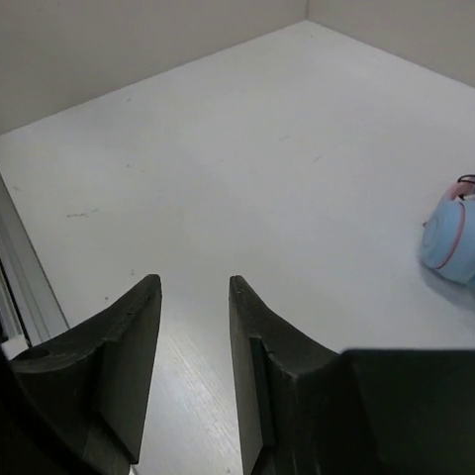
Lining my fingers up with the headphones takes a sideways move of 23.3 cm to the right.
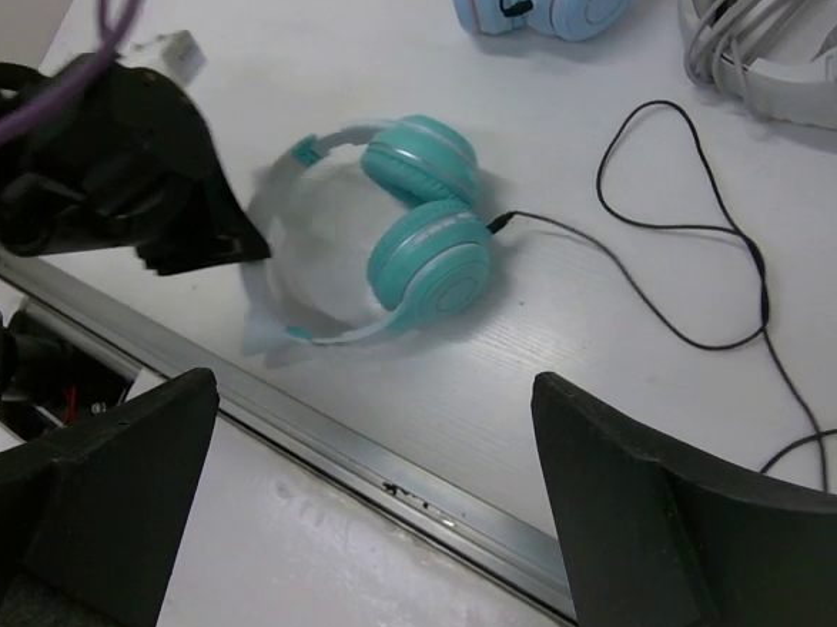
Lining my fingers up with the headphones located at [572, 7] takes a sideways move of 12.6 cm to the right.
